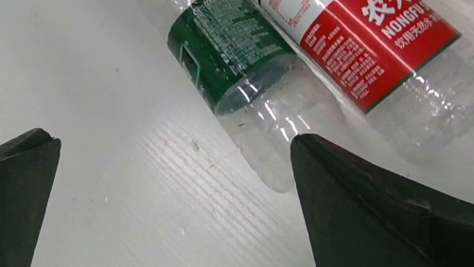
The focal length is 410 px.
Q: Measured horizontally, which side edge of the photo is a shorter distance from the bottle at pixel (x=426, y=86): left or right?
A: right
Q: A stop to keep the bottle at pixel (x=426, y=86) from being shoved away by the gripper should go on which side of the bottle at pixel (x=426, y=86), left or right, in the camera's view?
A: right
